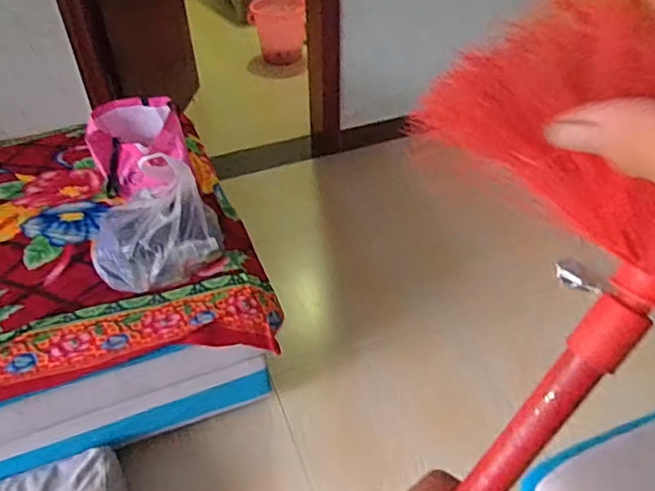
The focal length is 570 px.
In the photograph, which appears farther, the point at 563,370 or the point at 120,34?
the point at 120,34

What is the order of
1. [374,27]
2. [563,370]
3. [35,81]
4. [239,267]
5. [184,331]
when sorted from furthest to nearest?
1. [374,27]
2. [35,81]
3. [239,267]
4. [184,331]
5. [563,370]

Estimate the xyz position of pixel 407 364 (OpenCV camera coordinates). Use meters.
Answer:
(0.237, 0.354, 1.700)

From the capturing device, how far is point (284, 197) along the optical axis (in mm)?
2188

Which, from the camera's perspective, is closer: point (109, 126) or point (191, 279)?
point (191, 279)

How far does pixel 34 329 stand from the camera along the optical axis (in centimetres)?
131.7

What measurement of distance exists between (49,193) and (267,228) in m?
0.777

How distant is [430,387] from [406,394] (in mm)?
70

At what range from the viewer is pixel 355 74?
235.1 centimetres

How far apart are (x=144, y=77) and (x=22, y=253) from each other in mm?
1110

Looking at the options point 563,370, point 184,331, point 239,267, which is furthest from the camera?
point 239,267

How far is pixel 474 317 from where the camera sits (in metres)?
1.772

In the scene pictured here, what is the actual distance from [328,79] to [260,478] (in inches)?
63.21

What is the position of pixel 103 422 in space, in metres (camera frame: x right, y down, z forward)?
(-0.547, 0.433, 1.375)

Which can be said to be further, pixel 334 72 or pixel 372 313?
pixel 334 72

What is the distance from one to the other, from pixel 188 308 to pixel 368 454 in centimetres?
64.1

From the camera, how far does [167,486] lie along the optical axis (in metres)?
1.432

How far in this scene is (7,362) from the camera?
1256mm

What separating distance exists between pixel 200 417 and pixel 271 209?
2.925 ft

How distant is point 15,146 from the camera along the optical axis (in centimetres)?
196.5

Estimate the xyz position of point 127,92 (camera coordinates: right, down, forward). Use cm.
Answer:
(-79.4, -60.8, 223.2)

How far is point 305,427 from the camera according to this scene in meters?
1.592

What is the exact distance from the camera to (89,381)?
50.86 inches
